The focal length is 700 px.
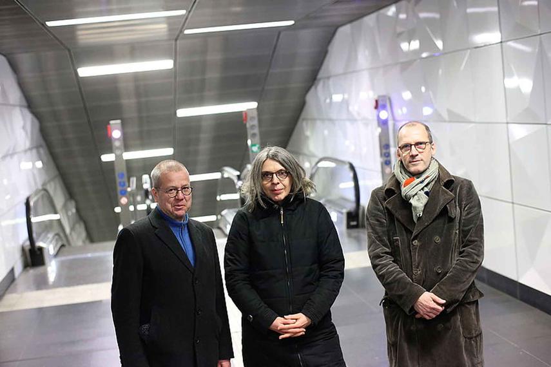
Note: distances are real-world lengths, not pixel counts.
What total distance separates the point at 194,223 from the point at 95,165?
43.9ft

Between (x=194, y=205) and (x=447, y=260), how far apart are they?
18.1 metres

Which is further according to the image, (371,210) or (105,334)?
(105,334)

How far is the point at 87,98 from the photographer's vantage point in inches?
527

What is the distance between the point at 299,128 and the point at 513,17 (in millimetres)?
9719

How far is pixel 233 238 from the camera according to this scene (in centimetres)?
325

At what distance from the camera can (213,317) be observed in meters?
3.15

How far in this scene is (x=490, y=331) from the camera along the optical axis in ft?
18.9

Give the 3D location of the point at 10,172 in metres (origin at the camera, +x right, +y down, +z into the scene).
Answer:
(-3.80, -0.15, 10.08)

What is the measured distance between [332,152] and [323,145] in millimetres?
660

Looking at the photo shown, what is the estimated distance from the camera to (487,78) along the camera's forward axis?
689cm

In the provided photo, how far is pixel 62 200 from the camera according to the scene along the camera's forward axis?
15.6 metres

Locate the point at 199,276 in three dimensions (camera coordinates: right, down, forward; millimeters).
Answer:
(-335, 410, 3094)

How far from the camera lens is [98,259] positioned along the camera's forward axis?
33.9 feet

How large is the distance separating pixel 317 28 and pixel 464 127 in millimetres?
5291

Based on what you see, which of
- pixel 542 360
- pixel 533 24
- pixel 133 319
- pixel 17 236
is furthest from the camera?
pixel 17 236

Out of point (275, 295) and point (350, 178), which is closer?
point (275, 295)

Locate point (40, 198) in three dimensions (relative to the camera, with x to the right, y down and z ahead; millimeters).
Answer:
(-3946, 255, 11820)

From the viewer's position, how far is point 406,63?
9203mm

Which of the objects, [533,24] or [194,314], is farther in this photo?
[533,24]

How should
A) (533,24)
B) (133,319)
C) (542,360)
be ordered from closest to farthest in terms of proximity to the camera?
(133,319) < (542,360) < (533,24)

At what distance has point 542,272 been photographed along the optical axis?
6.20 metres

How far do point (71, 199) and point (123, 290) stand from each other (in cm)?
1461
